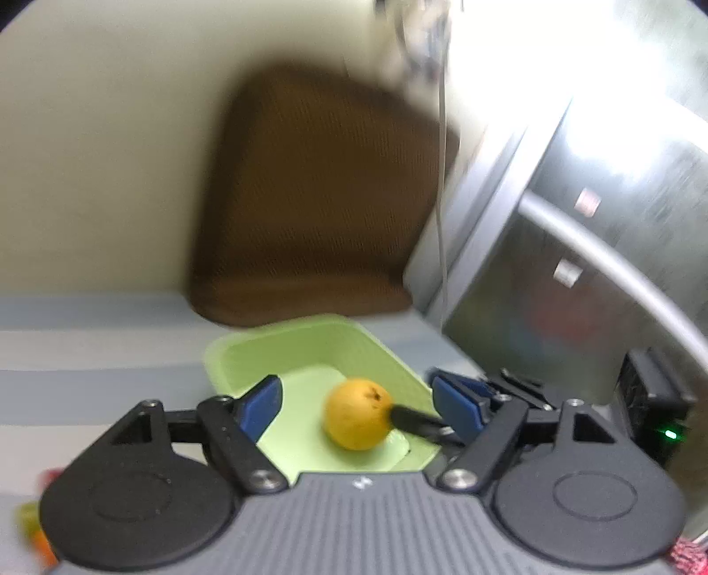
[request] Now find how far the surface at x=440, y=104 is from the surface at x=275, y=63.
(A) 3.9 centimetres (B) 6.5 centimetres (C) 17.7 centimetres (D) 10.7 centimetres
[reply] C
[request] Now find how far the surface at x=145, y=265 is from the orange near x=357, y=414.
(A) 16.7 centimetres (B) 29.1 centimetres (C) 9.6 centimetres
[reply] B
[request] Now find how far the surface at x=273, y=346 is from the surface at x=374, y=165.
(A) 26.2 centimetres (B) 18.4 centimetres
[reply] A
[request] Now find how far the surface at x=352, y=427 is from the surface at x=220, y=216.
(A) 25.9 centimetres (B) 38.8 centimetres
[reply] A
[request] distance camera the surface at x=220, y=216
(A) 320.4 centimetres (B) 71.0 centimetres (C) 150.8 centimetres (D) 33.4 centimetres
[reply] D
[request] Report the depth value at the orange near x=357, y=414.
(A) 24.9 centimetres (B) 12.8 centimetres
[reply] A
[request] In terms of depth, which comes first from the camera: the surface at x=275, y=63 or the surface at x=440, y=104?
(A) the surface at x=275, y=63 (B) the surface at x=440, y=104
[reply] A
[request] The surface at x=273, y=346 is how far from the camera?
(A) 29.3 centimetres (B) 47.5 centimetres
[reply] A
